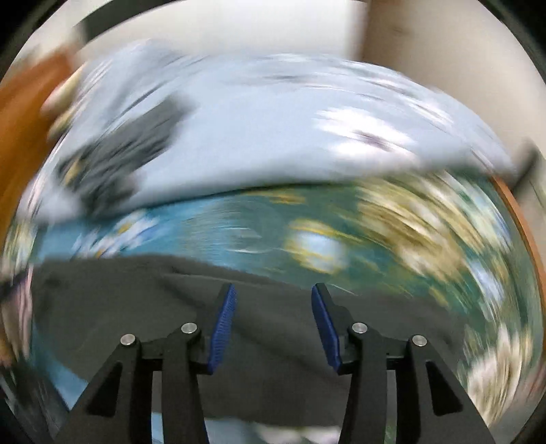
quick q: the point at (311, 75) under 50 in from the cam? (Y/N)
Y

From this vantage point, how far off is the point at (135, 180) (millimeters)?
309

